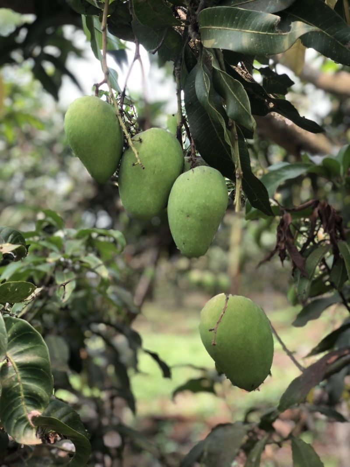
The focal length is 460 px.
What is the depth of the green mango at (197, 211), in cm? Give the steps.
Edge pixels: (215, 169), (180, 252)
Real size ≈ 11.0 cm
Size in the image = √((215 − 180)² + (252 − 169)²) = 90 px
Depth = focal length × real size ÷ size in the image = 460 × 11.0 ÷ 90 = 56.2 cm
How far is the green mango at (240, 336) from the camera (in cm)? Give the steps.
Edge pixels: (240, 295), (240, 388)
Real size ≈ 11.6 cm
Size in the image = 388 − 295 = 93 px
Depth = focal length × real size ÷ size in the image = 460 × 11.6 ÷ 93 = 57.4 cm
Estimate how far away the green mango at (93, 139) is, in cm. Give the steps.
Edge pixels: (80, 97), (107, 180)
Real size ≈ 11.4 cm
Size in the image = √((107 − 80)² + (180 − 97)²) = 87 px
Depth = focal length × real size ÷ size in the image = 460 × 11.4 ÷ 87 = 60.3 cm
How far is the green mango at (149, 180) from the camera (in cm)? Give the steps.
Edge pixels: (150, 128), (150, 217)
Real size ≈ 11.6 cm
Size in the image = 217 − 128 = 89 px
Depth = focal length × real size ÷ size in the image = 460 × 11.6 ÷ 89 = 60.0 cm
